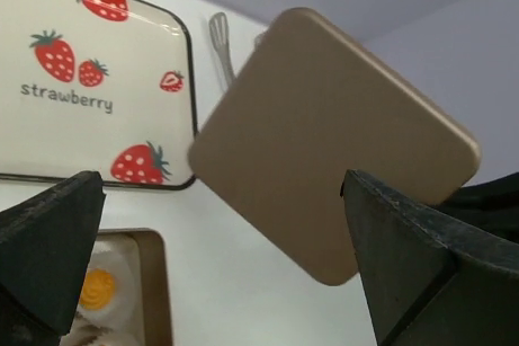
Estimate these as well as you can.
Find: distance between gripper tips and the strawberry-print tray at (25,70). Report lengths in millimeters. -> Around 412 mm
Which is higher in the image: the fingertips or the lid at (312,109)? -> The lid at (312,109)
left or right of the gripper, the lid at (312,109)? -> Right
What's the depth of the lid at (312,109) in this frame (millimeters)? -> Around 333 mm
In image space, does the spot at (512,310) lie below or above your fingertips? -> Below
